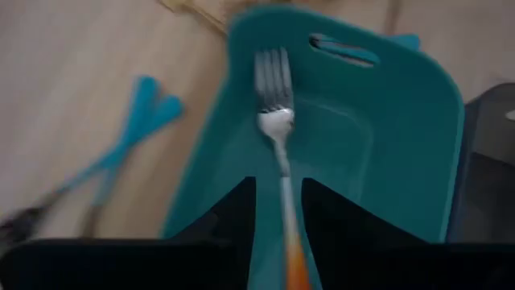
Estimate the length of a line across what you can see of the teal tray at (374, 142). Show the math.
Actual size ≈ 15.3 cm
Edge pixels: (205, 124), (450, 207)
Size in the image = √((450 - 205)² + (207 - 124)²) = 259 px
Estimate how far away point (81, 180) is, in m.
0.213
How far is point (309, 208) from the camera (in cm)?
9.4
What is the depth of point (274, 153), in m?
0.217
